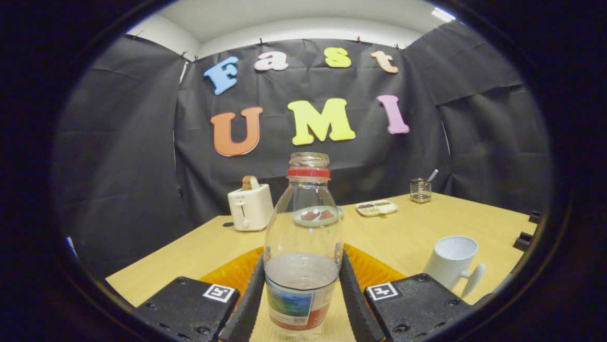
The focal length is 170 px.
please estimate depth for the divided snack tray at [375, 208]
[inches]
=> 23.4
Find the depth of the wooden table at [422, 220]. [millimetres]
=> 405
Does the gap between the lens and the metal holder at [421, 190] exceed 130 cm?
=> no
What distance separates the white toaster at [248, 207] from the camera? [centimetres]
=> 54.1
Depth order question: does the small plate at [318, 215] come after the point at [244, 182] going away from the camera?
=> no
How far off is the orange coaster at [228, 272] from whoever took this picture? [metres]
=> 0.085
